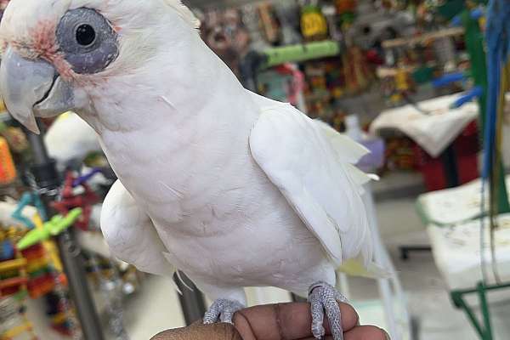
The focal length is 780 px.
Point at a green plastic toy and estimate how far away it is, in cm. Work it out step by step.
Position in the image: (49, 229)
Edge pixels: (17, 246), (82, 211)
Span in the image = √((82 − 17)² + (246 − 211)²) = 74 px
Physical span ≈ 9.5 cm
Depth = focal length × physical span / span in the image = 780 × 9.5 / 74 = 100.1 cm
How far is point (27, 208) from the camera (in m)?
1.069
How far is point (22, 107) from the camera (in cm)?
67.5
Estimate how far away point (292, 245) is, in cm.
75.3
